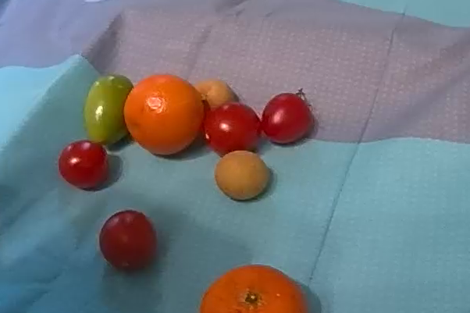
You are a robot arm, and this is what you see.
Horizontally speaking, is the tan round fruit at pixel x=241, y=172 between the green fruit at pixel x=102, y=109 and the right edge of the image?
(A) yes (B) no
(A)
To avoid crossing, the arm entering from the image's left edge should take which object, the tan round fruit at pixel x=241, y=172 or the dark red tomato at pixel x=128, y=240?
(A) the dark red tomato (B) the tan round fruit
(A)
